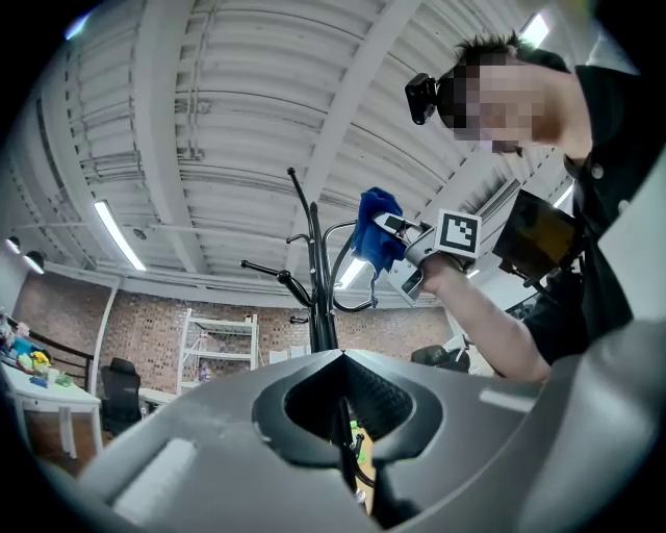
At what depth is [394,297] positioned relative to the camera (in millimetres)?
3770

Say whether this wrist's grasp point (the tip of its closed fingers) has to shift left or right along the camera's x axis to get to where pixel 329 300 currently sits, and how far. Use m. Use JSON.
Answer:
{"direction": "left", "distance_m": 0.030}

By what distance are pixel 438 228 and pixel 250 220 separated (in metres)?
2.238

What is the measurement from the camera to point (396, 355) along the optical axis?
3291mm

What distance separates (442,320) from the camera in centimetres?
470.3

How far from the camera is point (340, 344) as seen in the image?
9.661 feet

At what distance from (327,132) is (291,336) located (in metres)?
2.920

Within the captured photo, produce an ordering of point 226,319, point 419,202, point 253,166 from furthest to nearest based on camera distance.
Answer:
point 226,319 → point 419,202 → point 253,166

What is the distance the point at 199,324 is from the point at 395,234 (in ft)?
8.896

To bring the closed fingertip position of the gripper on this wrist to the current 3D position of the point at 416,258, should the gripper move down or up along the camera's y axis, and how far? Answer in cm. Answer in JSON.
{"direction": "up", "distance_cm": 7.4}

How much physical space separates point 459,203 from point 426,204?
501 mm

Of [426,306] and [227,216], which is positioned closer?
[227,216]

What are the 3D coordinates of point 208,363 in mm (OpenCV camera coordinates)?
(-2074, 1446, 1829)

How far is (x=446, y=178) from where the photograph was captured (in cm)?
170.4

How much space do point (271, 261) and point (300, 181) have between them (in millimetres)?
1565

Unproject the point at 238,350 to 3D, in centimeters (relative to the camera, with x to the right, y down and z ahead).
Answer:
(-166.7, 128.5, 216.1)

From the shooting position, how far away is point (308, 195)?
4.833 feet

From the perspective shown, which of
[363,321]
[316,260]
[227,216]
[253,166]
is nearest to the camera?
[316,260]

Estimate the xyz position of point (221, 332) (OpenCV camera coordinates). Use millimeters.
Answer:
(-1989, 1010, 2158)

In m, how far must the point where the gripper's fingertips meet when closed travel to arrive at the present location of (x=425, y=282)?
0.191

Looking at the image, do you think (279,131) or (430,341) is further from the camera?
(430,341)

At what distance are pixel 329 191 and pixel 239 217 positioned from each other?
3.988 ft

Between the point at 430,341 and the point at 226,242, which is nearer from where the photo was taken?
the point at 226,242

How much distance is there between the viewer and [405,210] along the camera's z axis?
6.993 feet

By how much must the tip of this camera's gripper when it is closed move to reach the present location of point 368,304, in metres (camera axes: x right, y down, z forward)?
(0.060, 0.023, 0.253)

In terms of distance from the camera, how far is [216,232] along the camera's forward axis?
5.997 ft

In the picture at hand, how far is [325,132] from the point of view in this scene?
1024 mm
